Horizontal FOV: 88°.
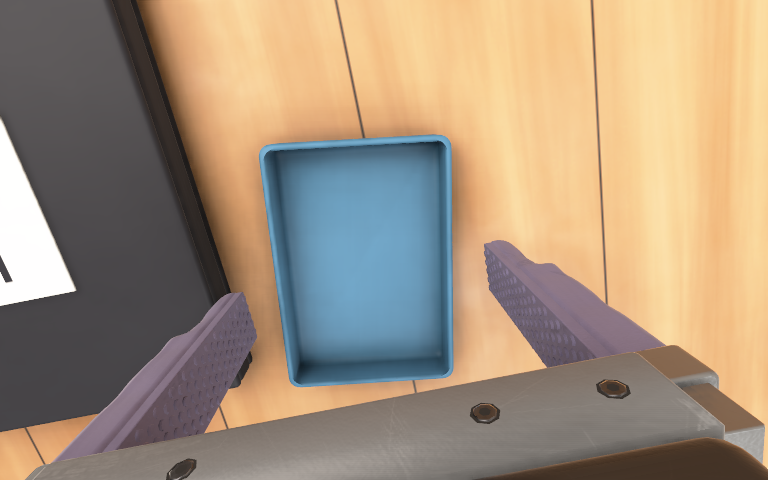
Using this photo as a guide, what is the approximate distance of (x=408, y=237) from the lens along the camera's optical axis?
0.22 meters

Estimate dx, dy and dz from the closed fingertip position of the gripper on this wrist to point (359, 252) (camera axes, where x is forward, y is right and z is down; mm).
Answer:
(34, -6, -17)

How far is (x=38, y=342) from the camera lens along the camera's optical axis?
201 millimetres

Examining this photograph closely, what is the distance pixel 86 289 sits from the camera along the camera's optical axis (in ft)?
0.64

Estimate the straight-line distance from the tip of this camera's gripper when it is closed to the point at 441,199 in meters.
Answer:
0.06

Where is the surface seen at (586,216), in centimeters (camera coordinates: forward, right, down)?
(21.9, 11.1, -1.3)

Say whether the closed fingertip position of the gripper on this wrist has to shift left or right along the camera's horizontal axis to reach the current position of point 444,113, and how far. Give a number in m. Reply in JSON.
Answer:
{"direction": "right", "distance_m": 0.038}

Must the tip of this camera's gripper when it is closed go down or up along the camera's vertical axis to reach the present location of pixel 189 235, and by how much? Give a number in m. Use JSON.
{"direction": "up", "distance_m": 0.026}

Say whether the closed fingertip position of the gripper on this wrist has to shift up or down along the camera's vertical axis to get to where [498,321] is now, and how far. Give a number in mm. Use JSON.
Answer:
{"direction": "down", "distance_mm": 24}

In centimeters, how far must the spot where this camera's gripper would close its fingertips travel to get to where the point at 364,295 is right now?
4.1

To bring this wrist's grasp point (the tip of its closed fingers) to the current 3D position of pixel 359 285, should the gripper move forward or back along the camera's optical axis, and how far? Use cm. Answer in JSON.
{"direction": "forward", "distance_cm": 3.9}

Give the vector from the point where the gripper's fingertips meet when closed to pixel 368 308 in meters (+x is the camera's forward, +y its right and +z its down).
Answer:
(0.043, -0.001, 0.015)

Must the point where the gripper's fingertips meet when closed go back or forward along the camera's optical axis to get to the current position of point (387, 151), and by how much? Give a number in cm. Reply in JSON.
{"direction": "forward", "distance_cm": 2.0}

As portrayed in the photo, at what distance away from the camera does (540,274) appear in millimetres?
134

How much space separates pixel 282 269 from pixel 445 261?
0.08 metres

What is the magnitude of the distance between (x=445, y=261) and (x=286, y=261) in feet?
0.28

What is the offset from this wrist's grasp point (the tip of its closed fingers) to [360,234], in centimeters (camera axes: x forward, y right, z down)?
(3.1, -0.5, -2.7)

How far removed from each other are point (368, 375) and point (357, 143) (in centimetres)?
12.5

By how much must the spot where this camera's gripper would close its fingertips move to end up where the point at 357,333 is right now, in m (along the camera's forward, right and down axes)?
(0.047, -0.008, 0.031)

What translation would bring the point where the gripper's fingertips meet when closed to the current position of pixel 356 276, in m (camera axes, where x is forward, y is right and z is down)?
(0.037, -0.008, -0.003)
